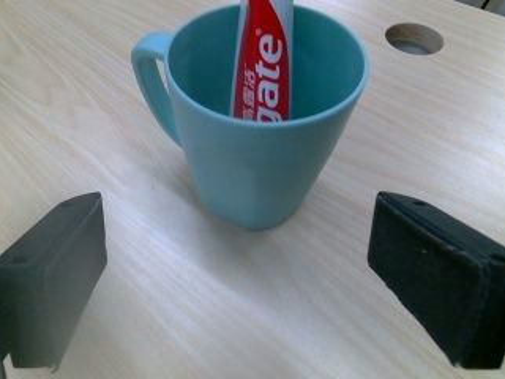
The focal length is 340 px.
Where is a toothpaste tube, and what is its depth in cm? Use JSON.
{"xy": [261, 82], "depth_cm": 14.7}
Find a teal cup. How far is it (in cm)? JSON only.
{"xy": [256, 161], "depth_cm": 14.7}
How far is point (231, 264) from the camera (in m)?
0.203
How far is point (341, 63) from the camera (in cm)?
16.2
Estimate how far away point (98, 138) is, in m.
0.265
